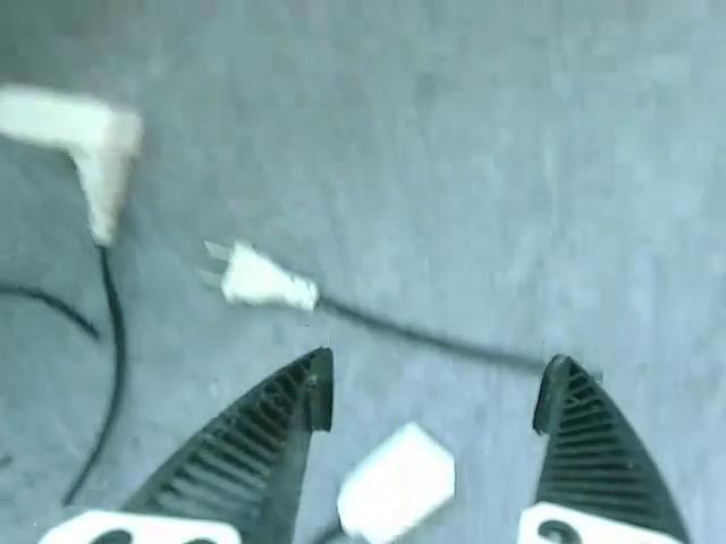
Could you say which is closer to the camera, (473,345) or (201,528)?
(201,528)

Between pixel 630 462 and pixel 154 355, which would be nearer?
pixel 630 462

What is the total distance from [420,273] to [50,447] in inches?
7.87

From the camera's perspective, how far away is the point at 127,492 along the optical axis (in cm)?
25.3

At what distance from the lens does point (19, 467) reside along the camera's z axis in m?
0.253

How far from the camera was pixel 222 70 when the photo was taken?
0.230 m

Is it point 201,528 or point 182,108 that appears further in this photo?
point 182,108

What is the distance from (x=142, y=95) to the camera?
0.768 ft

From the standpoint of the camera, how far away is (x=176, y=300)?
0.240 meters

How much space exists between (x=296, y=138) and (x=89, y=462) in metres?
0.187

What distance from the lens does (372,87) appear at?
0.226 metres

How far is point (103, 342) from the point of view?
0.244 metres

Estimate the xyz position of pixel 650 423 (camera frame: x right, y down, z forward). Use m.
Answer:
(0.125, 0.069, 0.233)

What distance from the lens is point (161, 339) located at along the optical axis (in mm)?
242

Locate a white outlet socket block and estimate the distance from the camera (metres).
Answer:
[398, 481], 0.226 metres

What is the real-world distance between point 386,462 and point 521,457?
6.6 centimetres

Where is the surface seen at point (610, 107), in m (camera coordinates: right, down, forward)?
(0.101, -0.071, 0.220)

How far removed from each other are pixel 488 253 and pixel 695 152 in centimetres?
9.7
